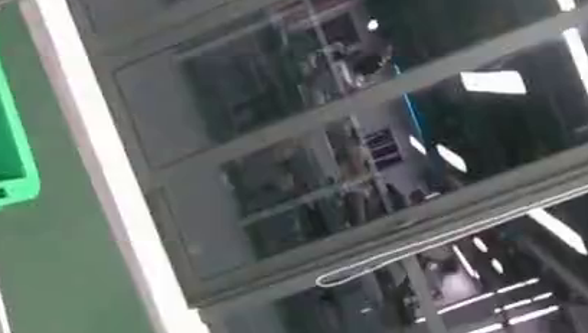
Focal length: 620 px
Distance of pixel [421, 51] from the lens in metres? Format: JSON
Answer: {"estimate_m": 2.6}
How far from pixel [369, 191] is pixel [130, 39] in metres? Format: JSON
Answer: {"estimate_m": 1.2}
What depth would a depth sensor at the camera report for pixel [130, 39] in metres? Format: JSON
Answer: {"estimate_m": 2.6}
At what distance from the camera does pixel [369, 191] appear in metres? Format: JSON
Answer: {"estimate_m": 2.7}
